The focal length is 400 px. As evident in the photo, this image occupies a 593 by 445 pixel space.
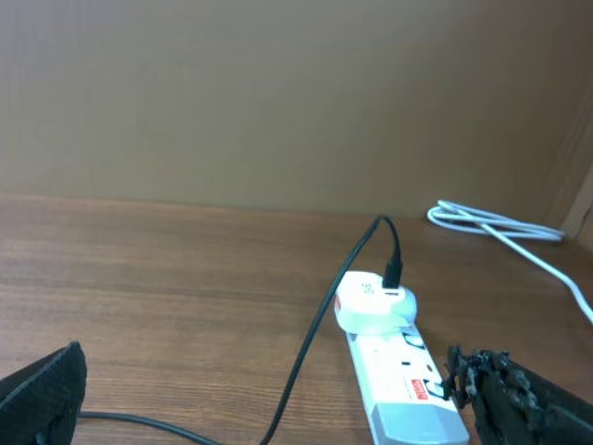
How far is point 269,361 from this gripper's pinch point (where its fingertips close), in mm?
267

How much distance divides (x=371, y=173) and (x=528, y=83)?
0.862 feet

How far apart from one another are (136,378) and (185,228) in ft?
0.886

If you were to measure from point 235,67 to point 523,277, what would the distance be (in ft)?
1.577

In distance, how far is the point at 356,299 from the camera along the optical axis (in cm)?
35.6

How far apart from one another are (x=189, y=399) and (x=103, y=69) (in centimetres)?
45.9

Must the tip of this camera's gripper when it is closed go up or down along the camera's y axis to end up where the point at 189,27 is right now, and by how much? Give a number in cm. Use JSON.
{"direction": "up", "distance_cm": 29.6}

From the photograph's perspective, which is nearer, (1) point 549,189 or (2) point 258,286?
(2) point 258,286

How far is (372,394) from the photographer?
0.988ft

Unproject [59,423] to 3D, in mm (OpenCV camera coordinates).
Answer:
(-50, 43, 82)

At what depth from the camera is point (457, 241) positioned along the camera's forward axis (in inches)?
24.14

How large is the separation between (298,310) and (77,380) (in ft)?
1.096

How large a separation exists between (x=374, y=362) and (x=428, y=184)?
40.7 centimetres

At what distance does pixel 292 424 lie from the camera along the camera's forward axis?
0.292 metres

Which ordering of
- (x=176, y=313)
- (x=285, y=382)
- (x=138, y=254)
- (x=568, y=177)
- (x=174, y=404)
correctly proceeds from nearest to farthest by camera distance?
(x=174, y=404) → (x=285, y=382) → (x=176, y=313) → (x=138, y=254) → (x=568, y=177)

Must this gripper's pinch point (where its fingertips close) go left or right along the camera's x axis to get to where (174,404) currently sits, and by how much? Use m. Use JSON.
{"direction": "left", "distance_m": 0.086}

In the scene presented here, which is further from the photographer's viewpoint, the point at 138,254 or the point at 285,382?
the point at 138,254

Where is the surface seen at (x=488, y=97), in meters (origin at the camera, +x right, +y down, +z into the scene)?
(0.287, -0.188, 0.609)

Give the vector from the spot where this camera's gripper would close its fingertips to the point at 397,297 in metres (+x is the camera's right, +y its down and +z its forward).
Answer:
(0.093, 0.031, 0.262)

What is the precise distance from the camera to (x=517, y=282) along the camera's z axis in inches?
20.67

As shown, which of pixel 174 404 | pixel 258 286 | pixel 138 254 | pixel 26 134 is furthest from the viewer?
pixel 26 134

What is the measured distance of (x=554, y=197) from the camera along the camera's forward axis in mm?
693

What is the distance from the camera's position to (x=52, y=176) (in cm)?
59.2

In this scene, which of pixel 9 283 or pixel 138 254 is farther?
pixel 138 254

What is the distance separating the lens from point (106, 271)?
437 millimetres

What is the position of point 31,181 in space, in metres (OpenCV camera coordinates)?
(-0.405, -0.063, 0.591)

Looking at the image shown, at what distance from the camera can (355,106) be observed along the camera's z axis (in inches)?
23.49
